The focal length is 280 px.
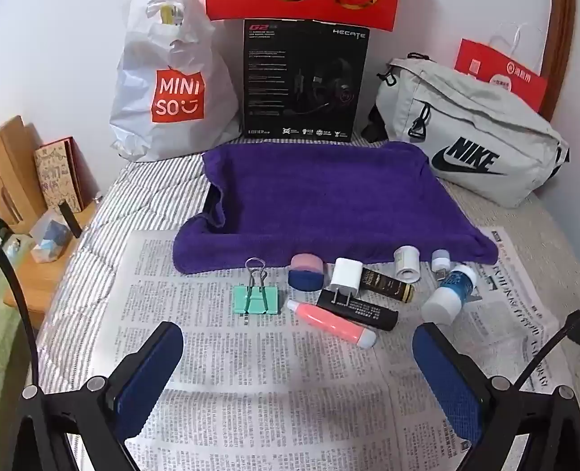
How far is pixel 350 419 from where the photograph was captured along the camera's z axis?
179mm

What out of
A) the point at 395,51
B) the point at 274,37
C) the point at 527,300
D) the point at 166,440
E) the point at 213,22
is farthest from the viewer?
the point at 395,51

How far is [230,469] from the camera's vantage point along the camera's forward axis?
0.483 ft

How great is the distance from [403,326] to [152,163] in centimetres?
47.1

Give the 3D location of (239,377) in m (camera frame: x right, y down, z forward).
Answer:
(-0.043, 0.117, 0.205)

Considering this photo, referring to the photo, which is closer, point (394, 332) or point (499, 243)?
point (394, 332)

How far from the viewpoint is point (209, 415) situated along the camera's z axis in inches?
6.94

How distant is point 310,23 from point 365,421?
20.62 inches

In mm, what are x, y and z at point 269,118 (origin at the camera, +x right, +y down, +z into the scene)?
(-39, -217, 478)

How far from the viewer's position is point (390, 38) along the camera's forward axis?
1.426 ft

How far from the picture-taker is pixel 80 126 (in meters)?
0.52

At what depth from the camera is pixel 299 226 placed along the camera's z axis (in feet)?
1.10

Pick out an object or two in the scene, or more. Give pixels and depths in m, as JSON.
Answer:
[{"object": "newspaper", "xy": [258, 383], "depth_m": 0.201}]

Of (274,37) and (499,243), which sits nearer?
(499,243)

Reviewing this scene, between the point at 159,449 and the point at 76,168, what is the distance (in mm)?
763

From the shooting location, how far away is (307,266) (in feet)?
0.90

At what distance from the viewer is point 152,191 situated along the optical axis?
38.9 centimetres

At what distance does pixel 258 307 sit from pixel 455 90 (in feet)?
1.53
